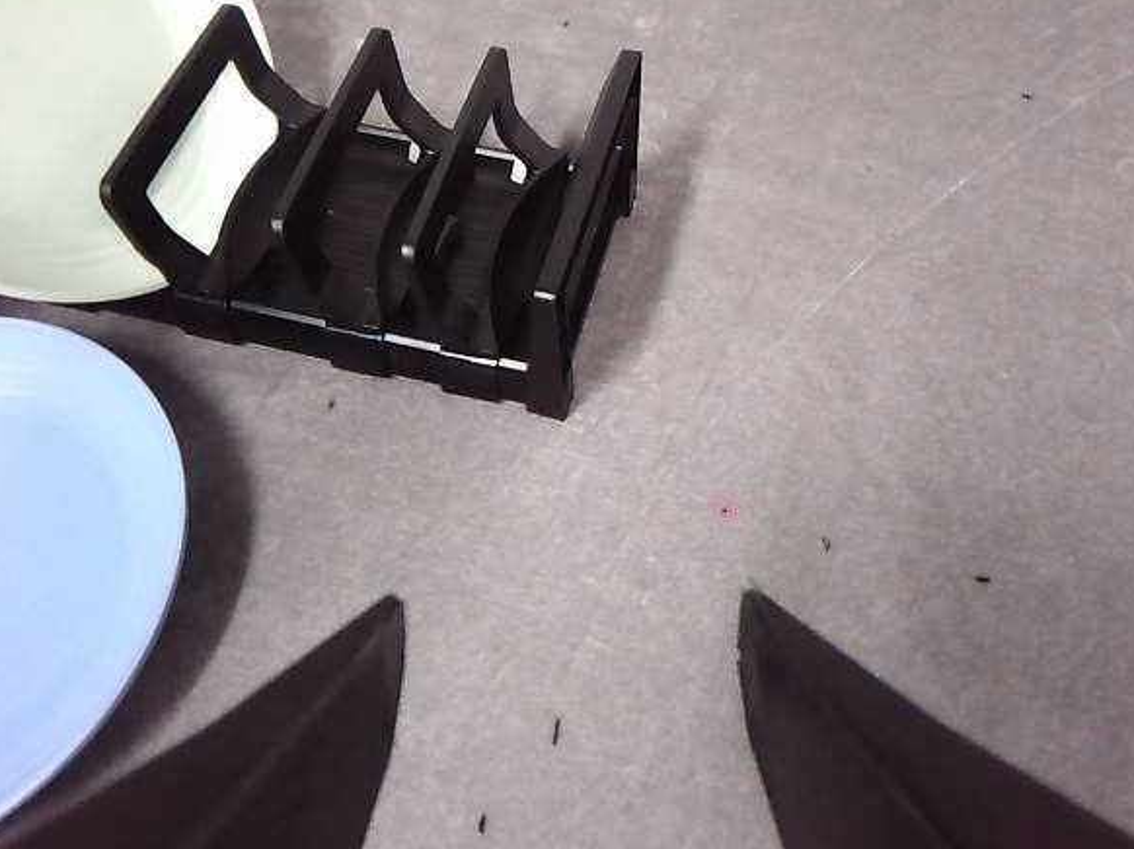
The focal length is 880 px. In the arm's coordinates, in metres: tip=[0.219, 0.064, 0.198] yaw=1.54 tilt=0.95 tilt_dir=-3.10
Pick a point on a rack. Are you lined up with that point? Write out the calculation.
Rack: at (415, 250)
Spot straight below the gripper: (619, 822)
Error right in the picture ≈ -0.060 m
Error up in the picture ≈ 0.159 m
Picture right, in the arm's axes = (cos(yaw), sin(yaw)) = (cos(1.54), sin(1.54)) = (0.031, 1.000)
Picture up, in the arm's axes = (-sin(yaw), cos(yaw)) = (-1.000, 0.031)
Move = error right × picture right + error up × picture up = -0.060 × (0.031, 1.000) + 0.159 × (-1.000, 0.031) = (-0.161, -0.055) m
Target = tip + move = (0.219, 0.064) + (-0.161, -0.055) = (0.058, 0.009) m
Distance to move = √((-0.161)² + (-0.055)²) = 0.170 m
Lined up (within 0.02 m)? 0.170 ≥ 0.02, so no
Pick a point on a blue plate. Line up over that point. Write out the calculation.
Blue plate: at (55, 468)
Spot straight below the gripper: (619, 822)
Error right in the picture ≈ -0.205 m
Error up in the picture ≈ 0.117 m
Picture right, in the arm's axes = (cos(yaw), sin(yaw)) = (cos(1.54), sin(1.54)) = (0.031, 1.000)
Picture up, in the arm's axes = (-sin(yaw), cos(yaw)) = (-1.000, 0.031)
Move = error right × picture right + error up × picture up = -0.205 × (0.031, 1.000) + 0.117 × (-1.000, 0.031) = (-0.123, -0.201) m
Target = tip + move = (0.219, 0.064) + (-0.123, -0.201) = (0.096, -0.137) m
Distance to move = √((-0.123)² + (-0.201)²) = 0.236 m
Already lined up (within 0.02 m)? 0.236 ≥ 0.02, so no
